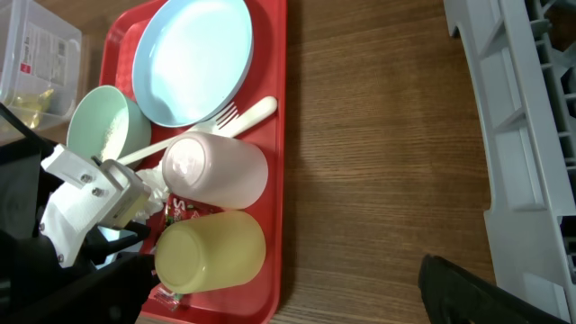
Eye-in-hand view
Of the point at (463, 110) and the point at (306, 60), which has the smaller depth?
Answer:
point at (463, 110)
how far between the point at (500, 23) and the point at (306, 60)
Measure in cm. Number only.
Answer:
18.3
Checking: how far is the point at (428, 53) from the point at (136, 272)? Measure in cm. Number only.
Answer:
28.2
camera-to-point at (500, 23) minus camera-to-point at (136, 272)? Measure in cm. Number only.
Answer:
7.5
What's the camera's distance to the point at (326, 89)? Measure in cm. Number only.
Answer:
29.8
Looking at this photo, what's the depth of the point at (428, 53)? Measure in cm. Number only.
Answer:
26.4
